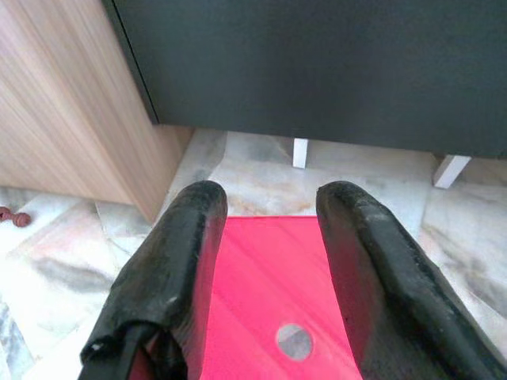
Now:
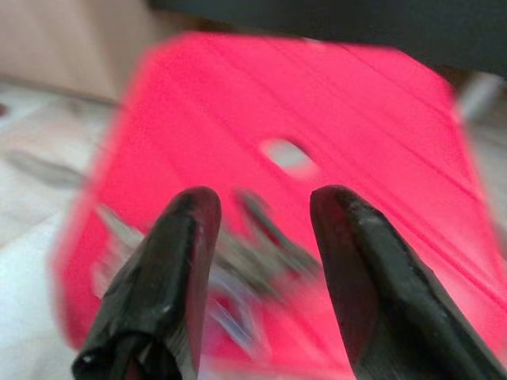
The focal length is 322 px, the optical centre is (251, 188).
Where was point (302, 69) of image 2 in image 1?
[299, 249]
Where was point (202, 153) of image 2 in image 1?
[229, 350]
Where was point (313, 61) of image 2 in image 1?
[308, 239]
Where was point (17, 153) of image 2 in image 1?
[45, 260]
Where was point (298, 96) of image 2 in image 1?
[299, 280]
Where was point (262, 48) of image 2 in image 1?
[265, 229]
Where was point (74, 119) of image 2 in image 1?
[94, 221]
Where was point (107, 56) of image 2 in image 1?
[123, 176]
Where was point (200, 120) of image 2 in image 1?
[223, 315]
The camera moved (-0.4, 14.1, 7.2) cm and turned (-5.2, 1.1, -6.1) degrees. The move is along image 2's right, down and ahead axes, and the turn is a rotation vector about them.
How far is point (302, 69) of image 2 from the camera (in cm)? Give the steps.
Same point in image 1: (299, 249)
Lens distortion: small
With the camera's turn undone = (299, 249) rotated by (5.2, -1.1, 6.1) degrees = (287, 223)
Parallax in y = 223 − 69 = 154 px
Pixels from centre = 223 − 188 = 35 px
Depth = (focal length × move down − pixels from centre × move ahead) / parallax = (322 × 14.1 − 35 × 7.2) / 154 = (4540.2 − 252) / 154 = 4288.2 / 154 = 27.8 cm
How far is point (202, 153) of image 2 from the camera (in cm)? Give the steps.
Same point in image 1: (229, 350)
Lens distortion: small
With the camera's turn undone = (229, 350) rotated by (5.2, -1.1, 6.1) degrees = (209, 312)
Parallax in y = 312 − 153 = 159 px
Pixels from centre = 312 − 188 = 124 px
Depth = (focal length × move down − pixels from centre × move ahead) / parallax = (322 × 14.1 − 124 × 7.2) / 159 = (4540.2 − 892.8) / 159 = 3647.4 / 159 = 22.9 cm
